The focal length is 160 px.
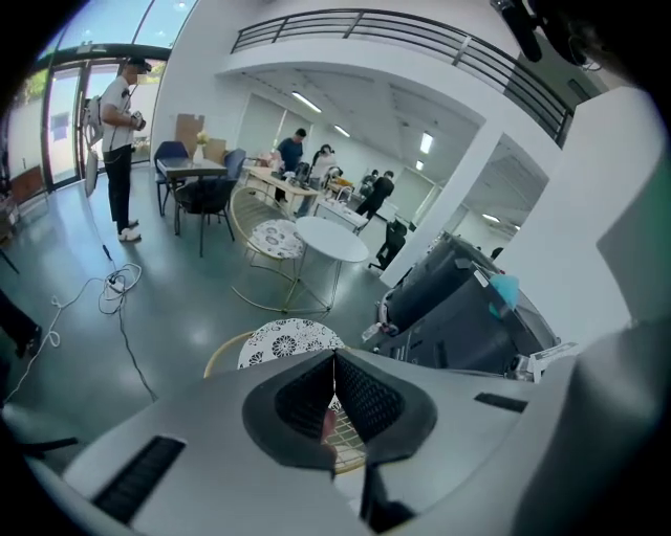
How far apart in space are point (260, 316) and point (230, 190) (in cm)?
99.4

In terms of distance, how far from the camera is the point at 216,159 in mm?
3009

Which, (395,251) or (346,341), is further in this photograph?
(395,251)

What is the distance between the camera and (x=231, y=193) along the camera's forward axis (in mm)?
1061

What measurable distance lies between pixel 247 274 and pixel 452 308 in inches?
55.72

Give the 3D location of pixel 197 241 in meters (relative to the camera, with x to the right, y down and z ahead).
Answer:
(-1.298, -0.266, 1.214)

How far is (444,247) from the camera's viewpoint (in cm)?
100.7

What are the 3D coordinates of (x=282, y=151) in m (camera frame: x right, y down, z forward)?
(-0.867, -1.968, 2.203)

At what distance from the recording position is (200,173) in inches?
38.35

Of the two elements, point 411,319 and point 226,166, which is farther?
point 226,166

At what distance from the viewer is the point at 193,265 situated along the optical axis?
40.74 inches

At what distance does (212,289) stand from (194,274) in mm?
213

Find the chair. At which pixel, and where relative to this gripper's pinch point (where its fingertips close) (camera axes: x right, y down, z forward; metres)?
(281, 341), offset (-0.200, 0.208, 0.415)

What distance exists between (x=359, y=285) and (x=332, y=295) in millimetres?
424

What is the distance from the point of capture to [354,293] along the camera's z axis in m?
1.65

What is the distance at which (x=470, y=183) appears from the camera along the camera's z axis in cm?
117.8

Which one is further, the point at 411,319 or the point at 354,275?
the point at 354,275

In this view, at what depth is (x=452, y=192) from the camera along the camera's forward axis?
4.218ft
